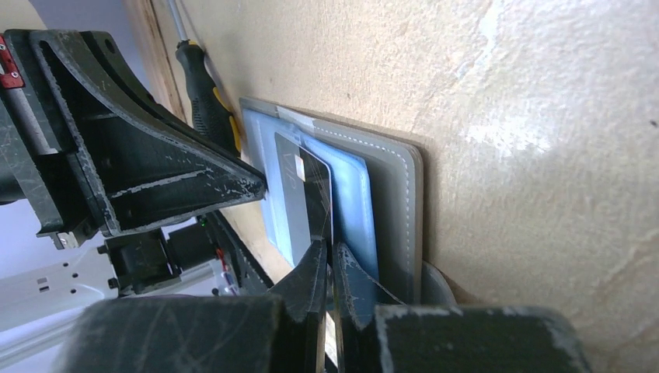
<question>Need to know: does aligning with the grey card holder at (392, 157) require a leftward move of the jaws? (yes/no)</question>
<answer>No.</answer>
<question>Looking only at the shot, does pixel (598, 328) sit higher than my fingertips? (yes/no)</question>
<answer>No.</answer>
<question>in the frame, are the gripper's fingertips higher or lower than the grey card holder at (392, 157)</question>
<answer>Lower.</answer>
